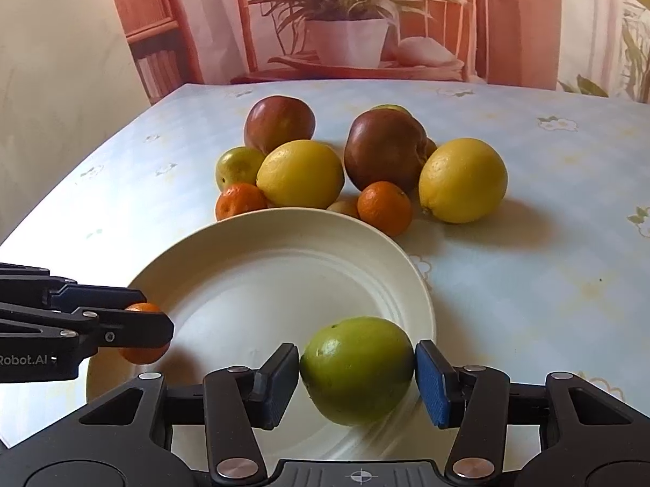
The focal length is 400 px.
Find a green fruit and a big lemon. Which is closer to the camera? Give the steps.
Green fruit: at (358, 362), depth ≈ 12.9 cm
Big lemon: at (462, 180), depth ≈ 24.2 cm
Compare the depths: 12.9 < 24.2
Closer: green fruit
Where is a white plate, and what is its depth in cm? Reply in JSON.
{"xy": [254, 282], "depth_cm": 25.3}
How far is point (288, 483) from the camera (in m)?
0.054
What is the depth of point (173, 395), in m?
0.085
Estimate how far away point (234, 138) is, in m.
0.423
